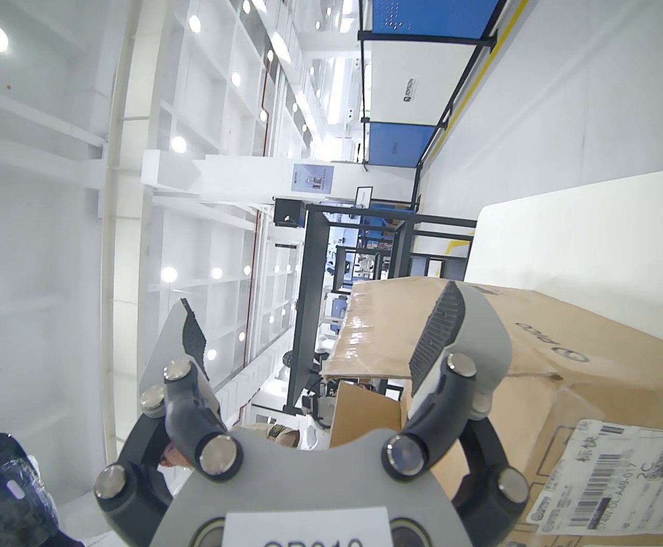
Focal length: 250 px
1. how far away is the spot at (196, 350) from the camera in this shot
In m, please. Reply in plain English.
The z-distance from the camera to the spot at (196, 350) is 0.093 metres.
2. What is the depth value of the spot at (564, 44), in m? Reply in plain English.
Measured from the camera, the spot at (564, 44) is 1.129 metres away.
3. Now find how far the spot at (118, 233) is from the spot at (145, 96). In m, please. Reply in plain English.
The vector from the spot at (145, 96) to the spot at (118, 233) has a length of 1.913 metres.
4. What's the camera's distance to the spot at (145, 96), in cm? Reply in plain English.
The depth of the spot at (145, 96) is 311.4 centimetres.
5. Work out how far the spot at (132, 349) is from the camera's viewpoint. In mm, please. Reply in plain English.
In this image, the depth of the spot at (132, 349) is roughly 3420 millimetres.
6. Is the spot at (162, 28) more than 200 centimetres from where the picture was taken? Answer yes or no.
yes
